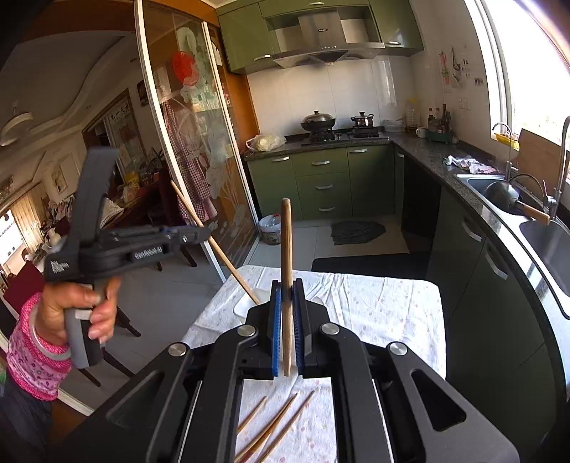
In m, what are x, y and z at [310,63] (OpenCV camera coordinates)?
(0.275, -1.689, 1.668)

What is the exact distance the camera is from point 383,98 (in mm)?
1722

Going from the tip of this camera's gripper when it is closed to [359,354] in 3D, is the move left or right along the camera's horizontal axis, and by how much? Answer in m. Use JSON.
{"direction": "right", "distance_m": 0.025}

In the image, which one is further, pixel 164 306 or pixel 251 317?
pixel 164 306

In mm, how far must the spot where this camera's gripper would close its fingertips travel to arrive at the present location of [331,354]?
61

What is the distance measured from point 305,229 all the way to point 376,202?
28.63 inches

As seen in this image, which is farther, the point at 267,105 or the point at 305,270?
the point at 267,105

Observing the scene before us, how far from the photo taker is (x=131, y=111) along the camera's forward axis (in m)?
2.256

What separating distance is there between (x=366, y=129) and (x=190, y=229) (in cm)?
194.3

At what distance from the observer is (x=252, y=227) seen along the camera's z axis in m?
2.008

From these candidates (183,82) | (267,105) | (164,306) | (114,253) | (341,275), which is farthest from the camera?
(267,105)

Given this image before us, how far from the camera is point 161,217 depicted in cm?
197.9

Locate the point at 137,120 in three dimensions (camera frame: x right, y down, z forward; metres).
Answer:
(-2.078, -1.634, 2.308)

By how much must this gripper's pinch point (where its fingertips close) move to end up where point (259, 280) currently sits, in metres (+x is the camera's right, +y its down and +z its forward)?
(-0.068, 0.092, 0.482)

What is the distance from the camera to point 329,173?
176.9cm

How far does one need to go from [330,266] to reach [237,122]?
1.453m

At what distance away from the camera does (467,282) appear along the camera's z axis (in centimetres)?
58.4

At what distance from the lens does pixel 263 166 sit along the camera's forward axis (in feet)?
6.044

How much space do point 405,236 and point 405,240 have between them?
3.5 centimetres

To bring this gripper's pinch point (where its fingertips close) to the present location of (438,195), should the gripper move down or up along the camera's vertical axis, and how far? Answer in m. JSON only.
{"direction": "up", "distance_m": 0.223}

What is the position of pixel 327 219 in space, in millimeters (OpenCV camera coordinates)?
(418, -149, 2048)

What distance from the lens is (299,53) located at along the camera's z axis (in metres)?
1.300

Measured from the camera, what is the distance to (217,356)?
0.065 metres

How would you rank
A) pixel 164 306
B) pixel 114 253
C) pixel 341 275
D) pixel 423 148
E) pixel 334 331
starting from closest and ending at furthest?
1. pixel 334 331
2. pixel 114 253
3. pixel 341 275
4. pixel 423 148
5. pixel 164 306

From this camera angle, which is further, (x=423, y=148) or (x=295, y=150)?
(x=295, y=150)

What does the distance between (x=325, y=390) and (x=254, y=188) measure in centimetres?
190.9

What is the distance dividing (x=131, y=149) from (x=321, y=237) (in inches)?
123.66
